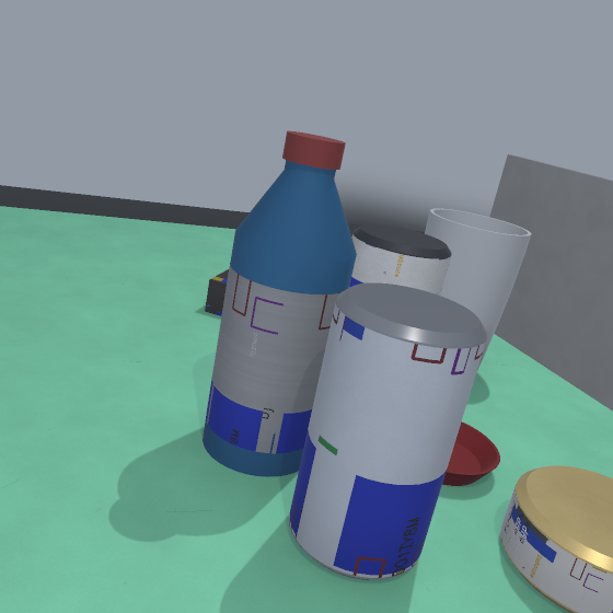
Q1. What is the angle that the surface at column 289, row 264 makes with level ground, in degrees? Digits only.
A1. 90

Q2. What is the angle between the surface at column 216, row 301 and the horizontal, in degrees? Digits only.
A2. 90

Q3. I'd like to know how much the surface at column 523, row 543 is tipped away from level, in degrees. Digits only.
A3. 90

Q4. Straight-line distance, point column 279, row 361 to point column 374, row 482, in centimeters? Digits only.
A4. 8.5

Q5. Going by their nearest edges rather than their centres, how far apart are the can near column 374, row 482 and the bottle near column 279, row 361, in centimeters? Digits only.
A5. 2.1

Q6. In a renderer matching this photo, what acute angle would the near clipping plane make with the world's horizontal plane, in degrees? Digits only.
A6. 71

